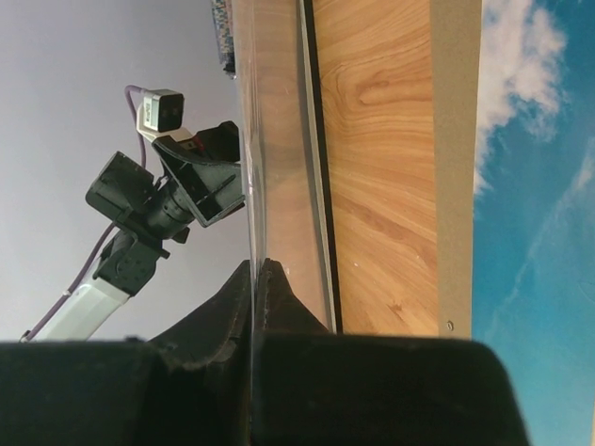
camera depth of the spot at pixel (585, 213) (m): 0.138
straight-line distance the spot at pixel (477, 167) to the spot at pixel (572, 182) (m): 0.046
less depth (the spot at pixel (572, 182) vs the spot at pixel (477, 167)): spot at pixel (572, 182)
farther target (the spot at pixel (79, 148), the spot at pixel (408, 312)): spot at pixel (79, 148)
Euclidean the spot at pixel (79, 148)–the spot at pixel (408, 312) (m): 0.753
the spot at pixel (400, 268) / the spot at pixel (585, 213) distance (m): 0.156
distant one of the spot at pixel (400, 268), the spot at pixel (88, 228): spot at pixel (88, 228)
